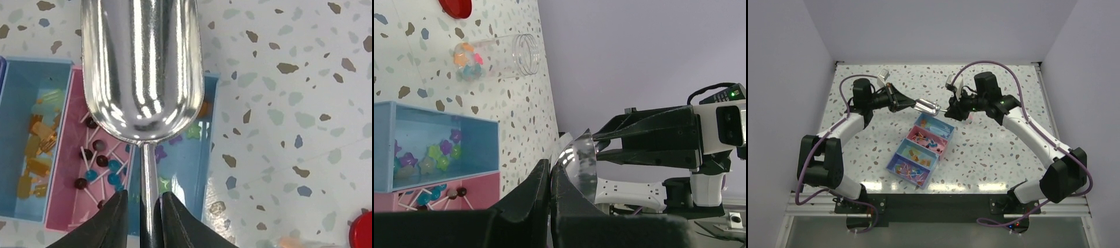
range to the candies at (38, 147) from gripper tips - 26.4 cm.
